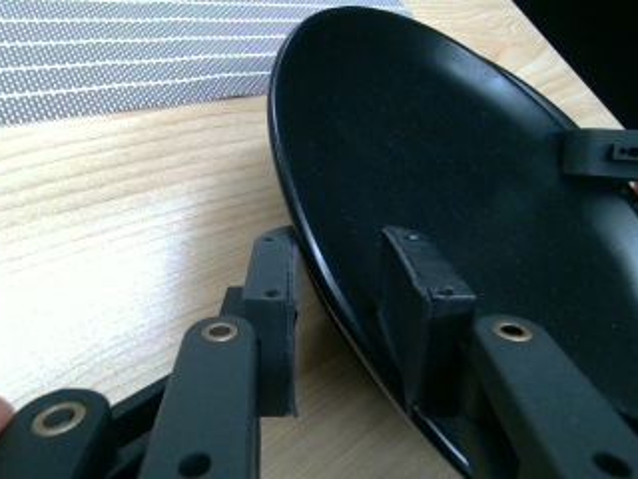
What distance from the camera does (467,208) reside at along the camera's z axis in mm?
197

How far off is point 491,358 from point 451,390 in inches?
0.72

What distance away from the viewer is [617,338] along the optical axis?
0.616ft

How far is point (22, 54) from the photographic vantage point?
0.160 meters

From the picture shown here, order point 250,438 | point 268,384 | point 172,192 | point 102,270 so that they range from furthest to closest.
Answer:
point 172,192
point 102,270
point 268,384
point 250,438

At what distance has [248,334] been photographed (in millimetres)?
69

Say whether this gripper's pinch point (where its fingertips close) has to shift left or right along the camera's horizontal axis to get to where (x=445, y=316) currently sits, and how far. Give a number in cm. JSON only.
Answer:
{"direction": "right", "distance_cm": 1.7}

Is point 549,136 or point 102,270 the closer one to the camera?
point 102,270

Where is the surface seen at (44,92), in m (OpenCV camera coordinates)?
(-0.103, -0.055, 0.157)

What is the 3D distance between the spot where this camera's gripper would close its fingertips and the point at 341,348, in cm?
6.1

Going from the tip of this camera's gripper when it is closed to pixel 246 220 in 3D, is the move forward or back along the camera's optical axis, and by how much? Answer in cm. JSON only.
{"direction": "forward", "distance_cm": 5.8}

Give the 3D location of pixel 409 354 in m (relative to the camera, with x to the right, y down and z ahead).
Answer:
(0.017, 0.022, 0.084)

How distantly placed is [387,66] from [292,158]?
0.111m

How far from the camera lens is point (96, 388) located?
0.400 ft

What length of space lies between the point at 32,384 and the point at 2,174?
0.228ft

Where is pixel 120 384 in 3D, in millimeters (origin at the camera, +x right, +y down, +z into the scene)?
(-59, 43, 125)

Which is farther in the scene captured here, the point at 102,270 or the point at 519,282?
the point at 519,282

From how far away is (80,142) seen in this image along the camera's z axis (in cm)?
15.5

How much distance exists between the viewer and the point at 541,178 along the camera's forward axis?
0.733 feet

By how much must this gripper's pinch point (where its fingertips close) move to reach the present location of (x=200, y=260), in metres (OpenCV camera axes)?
(-0.048, 0.000, 0.041)

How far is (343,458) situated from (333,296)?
78 mm

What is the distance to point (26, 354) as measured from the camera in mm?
118

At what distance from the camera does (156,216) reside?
0.155m

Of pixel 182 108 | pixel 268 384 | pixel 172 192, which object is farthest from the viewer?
pixel 182 108

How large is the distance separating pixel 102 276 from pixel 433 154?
0.147 meters

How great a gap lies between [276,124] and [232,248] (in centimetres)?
6.2

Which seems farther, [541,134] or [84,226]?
[541,134]
